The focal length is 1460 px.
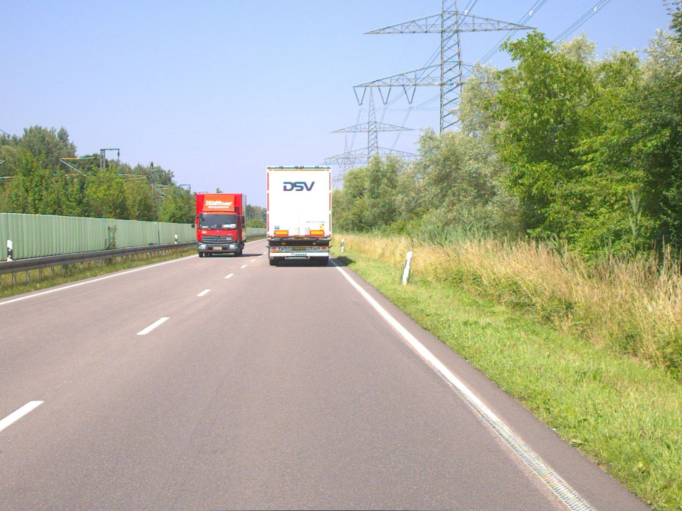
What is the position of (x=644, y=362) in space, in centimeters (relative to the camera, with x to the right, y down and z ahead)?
(350, 122, 1687)

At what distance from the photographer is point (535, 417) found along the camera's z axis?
12.0m

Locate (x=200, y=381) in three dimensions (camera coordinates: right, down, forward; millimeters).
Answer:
(-1396, 1248, 14552)

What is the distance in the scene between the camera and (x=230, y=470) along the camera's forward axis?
9.34 meters

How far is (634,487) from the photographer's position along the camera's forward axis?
8.74 metres

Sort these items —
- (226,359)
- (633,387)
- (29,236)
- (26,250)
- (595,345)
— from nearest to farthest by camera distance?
(633,387) → (226,359) → (595,345) → (26,250) → (29,236)

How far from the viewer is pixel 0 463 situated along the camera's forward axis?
9.49m

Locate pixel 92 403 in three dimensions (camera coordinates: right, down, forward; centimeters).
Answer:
(-216, 128, 1270)

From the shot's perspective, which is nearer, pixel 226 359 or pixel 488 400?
pixel 488 400

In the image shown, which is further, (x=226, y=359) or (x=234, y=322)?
(x=234, y=322)

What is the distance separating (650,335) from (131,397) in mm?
6833

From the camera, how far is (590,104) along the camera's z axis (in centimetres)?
4350

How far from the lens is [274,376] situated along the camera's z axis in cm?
1545

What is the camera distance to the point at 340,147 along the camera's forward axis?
2231 inches

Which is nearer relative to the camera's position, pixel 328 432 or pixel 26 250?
pixel 328 432

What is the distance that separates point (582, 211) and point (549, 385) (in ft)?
72.6

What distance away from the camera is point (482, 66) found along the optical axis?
63.6 metres

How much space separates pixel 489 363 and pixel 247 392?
3385 millimetres

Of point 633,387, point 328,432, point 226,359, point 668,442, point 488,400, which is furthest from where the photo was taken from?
point 226,359

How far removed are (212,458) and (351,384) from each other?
4.54 m

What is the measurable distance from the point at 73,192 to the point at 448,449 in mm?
59827

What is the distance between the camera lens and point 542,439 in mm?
10629

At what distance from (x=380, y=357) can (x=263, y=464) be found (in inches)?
318
